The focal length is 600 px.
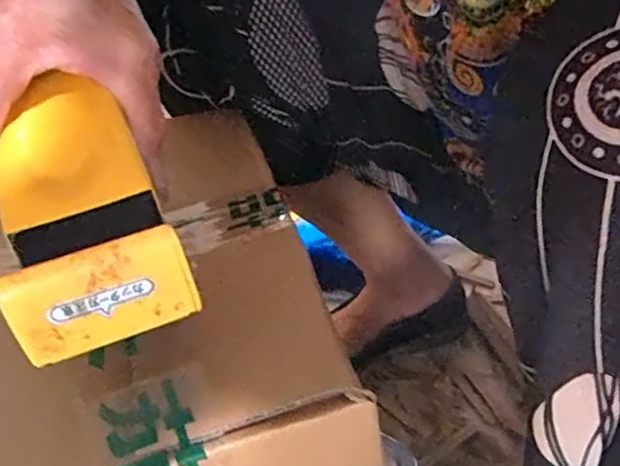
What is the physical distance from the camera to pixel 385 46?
0.440 m

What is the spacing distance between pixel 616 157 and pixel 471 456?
18.04 inches

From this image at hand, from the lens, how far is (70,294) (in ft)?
0.666

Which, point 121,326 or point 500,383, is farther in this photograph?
point 500,383

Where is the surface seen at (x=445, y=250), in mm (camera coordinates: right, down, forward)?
(174, 24, 774)

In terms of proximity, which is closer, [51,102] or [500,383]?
[51,102]

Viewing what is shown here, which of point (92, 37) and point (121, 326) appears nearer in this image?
point (121, 326)

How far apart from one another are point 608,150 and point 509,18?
5.16 inches

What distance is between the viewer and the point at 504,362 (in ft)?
1.990

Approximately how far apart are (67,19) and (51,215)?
80 mm

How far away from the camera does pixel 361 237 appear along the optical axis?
1.826ft

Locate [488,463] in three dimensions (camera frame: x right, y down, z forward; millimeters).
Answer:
(160, 207, 530)

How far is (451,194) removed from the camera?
46.5 cm

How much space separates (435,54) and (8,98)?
7.73 inches

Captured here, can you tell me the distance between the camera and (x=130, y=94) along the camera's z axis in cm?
25.7

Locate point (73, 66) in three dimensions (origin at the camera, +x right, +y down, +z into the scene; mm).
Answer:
(-95, -66, 245)

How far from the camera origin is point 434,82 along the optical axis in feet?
1.065

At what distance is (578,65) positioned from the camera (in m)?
0.158

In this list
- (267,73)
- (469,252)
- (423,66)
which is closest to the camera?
(423,66)

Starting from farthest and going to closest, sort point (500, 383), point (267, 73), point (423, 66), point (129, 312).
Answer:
point (500, 383)
point (267, 73)
point (423, 66)
point (129, 312)

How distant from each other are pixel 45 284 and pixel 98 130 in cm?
7.5

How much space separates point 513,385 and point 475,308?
0.317ft

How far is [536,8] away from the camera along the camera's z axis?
0.229 m
